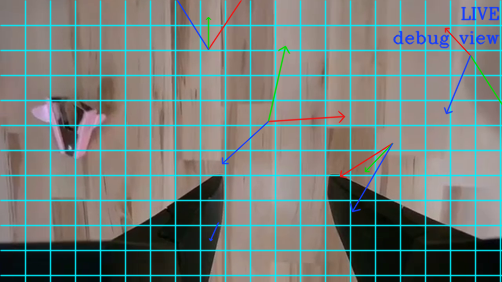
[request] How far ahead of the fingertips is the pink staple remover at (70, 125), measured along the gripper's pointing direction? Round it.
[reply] 0.12 m
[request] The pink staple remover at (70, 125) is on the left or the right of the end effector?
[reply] left
